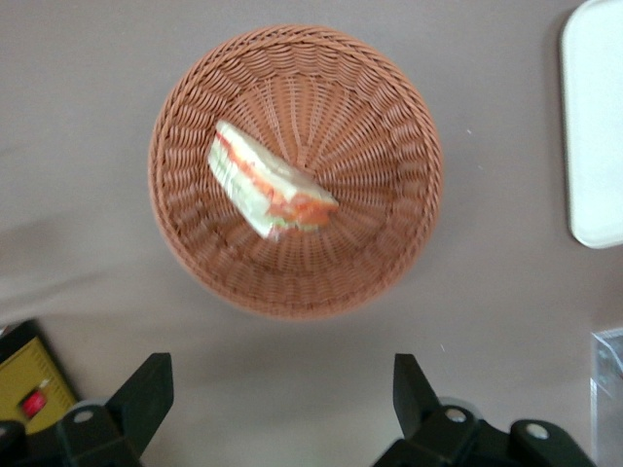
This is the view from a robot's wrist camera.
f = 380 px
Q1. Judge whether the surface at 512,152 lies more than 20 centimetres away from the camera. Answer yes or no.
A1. yes

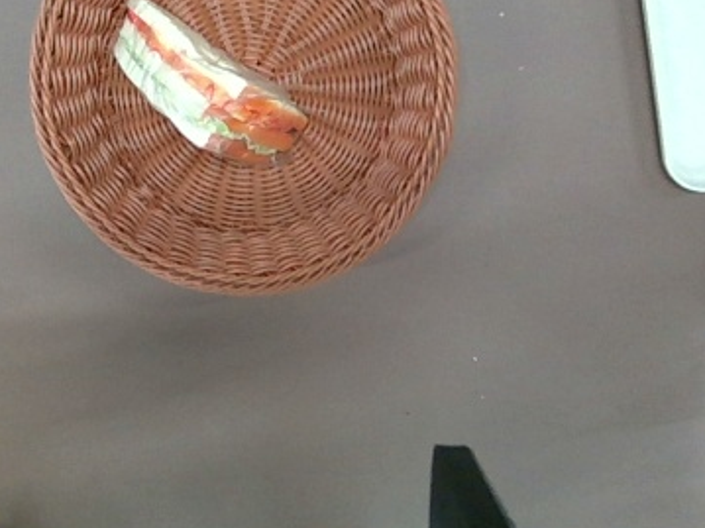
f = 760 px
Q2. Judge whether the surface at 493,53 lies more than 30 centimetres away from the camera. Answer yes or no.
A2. yes

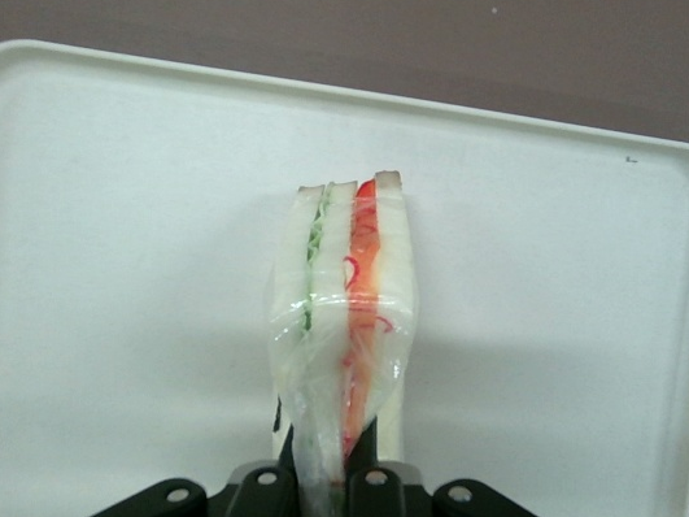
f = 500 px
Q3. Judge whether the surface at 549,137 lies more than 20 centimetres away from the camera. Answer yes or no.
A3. yes

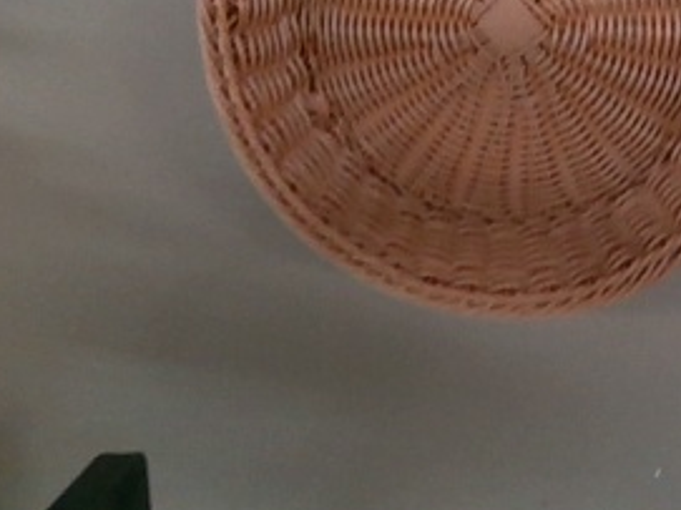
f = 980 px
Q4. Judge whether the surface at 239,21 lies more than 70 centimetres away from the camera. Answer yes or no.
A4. no

